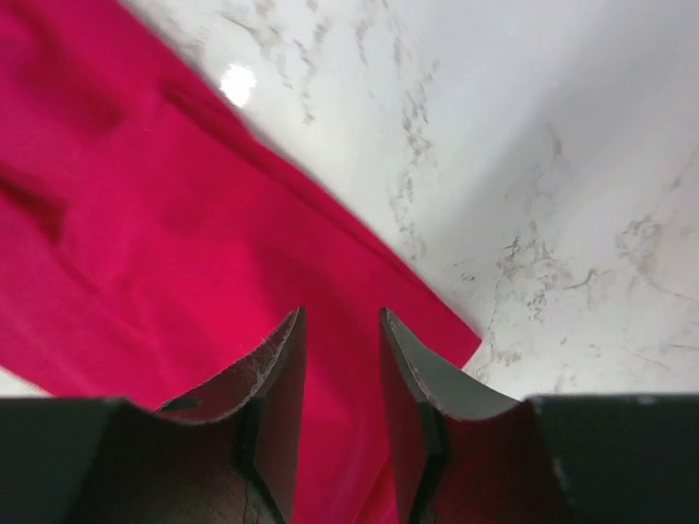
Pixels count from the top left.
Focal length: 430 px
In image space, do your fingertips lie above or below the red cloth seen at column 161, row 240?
below
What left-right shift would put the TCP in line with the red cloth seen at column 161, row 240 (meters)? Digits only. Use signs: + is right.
-0.089
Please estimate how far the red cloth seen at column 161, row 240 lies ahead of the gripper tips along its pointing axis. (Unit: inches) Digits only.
2.5
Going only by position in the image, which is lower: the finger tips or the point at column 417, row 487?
the point at column 417, row 487
